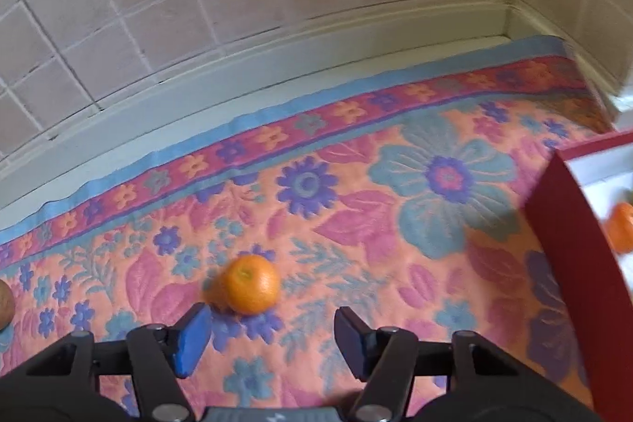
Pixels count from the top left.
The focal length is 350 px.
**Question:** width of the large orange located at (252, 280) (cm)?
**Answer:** 3.5

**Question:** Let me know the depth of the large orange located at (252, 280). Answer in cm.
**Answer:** 21.4

